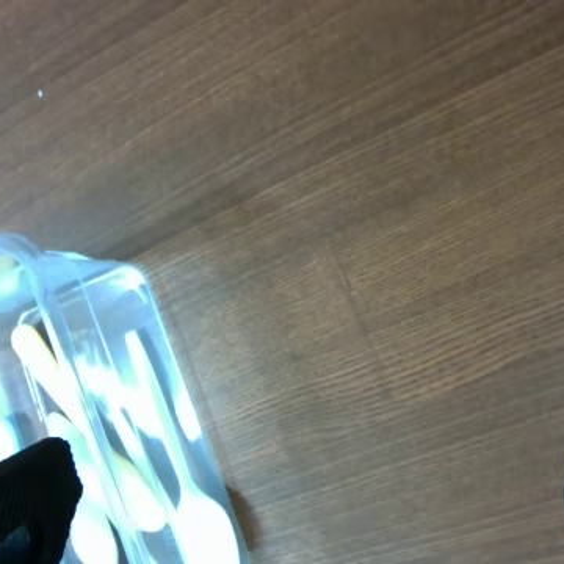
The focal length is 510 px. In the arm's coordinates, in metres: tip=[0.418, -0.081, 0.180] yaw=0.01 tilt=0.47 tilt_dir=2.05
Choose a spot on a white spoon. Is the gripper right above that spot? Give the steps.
White spoon: at (198, 517)
Spot straight below the gripper: (399, 339)
Gap right in the picture ≈ -0.116 m
Gap up in the picture ≈ -0.110 m
Picture right, in the arm's axes = (cos(yaw), sin(yaw)) = (cos(0.01), sin(0.01)) = (1.000, 0.010)
Picture up, in the arm's axes = (-sin(yaw), cos(yaw)) = (-0.010, 1.000)
Move = gap right * picture right + gap up * picture up = -0.116 * (1.000, 0.010) + (-0.110) * (-0.010, 1.000) = (-0.115, -0.111) m
New position = tip + move = (0.418, -0.081) + (-0.115, -0.111) = (0.303, -0.192) m
Distance to move = sqrt((-0.115)^2 + (-0.111)^2) = 0.160 m
Lined up (within 0.02 m)? 0.160 >= 0.02, so no
